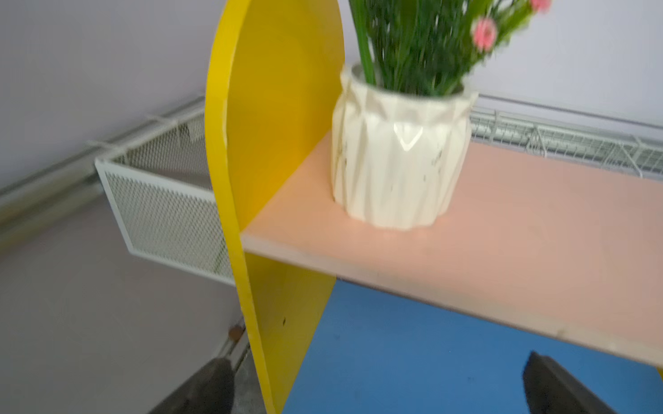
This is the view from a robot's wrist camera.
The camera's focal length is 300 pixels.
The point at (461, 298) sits 0.162 m from the camera.
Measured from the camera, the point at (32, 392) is 0.313 m away.
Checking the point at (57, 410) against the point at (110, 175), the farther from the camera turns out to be the point at (57, 410).
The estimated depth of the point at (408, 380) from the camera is 0.382 m.
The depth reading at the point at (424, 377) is 0.383 m.
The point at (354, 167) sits 0.187 m from the camera.
